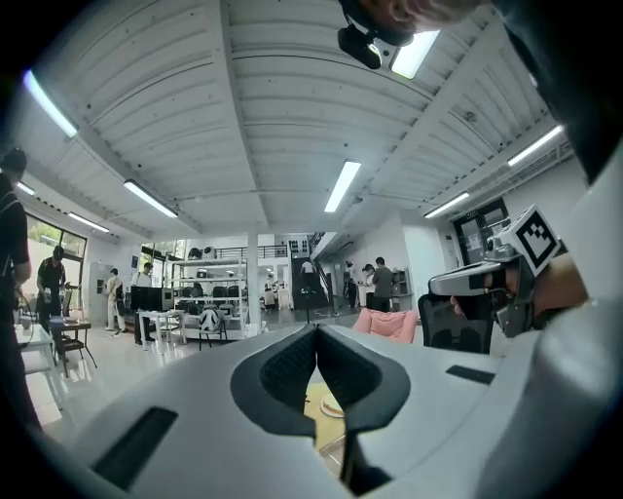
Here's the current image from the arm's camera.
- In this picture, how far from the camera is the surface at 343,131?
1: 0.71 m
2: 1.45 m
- 2
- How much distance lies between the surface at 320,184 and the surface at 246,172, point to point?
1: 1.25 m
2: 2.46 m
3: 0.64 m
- 1
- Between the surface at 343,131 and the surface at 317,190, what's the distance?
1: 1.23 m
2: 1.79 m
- 1
